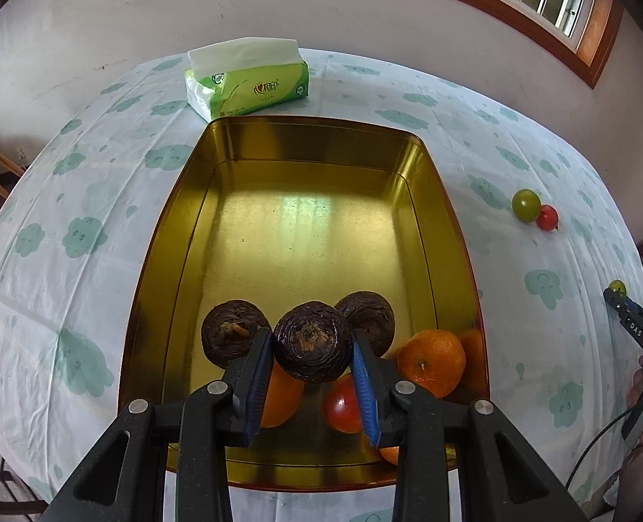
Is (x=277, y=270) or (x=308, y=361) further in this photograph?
(x=277, y=270)

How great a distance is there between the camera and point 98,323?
0.14 meters

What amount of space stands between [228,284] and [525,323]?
0.788 ft

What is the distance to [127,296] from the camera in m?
0.15

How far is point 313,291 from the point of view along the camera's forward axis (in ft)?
0.57

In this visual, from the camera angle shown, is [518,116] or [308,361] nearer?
[308,361]

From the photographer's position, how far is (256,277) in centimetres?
17.5

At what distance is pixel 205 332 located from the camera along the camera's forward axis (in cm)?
13.0

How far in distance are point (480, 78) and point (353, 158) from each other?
2.412ft

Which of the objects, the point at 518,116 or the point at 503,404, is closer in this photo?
the point at 503,404

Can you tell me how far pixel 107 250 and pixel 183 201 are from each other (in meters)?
0.09

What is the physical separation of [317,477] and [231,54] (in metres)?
0.37

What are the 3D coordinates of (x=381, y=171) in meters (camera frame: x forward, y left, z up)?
(0.238, -0.056, 0.083)

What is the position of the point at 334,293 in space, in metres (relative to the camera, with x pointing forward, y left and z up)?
(0.175, -0.008, -0.021)

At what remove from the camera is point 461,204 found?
23.7 cm

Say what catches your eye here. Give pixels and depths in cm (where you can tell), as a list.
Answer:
- white cloth (73, 233)
- gold tin tray (314, 145): 21.8 cm
- orange (431, 362): 12.4 cm
- red tomato (342, 406): 11.7 cm

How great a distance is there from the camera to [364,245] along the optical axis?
0.647 feet

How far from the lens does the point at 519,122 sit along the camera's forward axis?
16.63 inches
